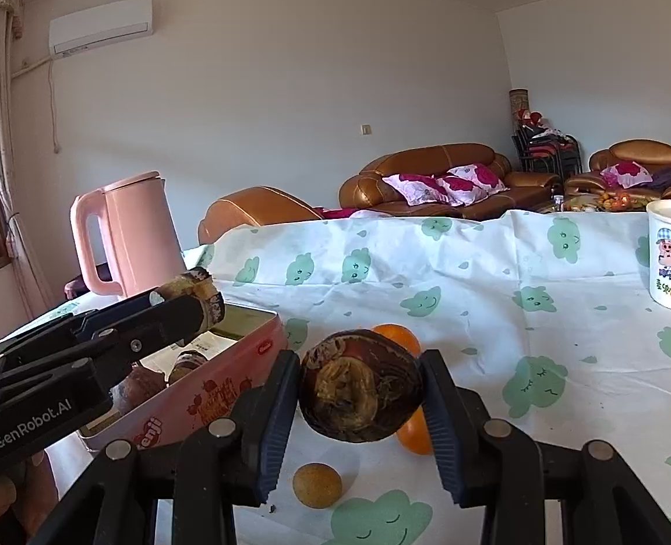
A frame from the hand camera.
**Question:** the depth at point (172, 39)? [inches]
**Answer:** 80.7 in

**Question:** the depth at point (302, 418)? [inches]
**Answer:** 9.6 in

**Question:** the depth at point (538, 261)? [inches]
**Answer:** 15.2 in

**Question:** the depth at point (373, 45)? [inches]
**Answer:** 113.5 in

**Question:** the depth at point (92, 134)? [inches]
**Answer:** 76.0 in

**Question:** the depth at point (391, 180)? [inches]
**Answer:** 107.2 in

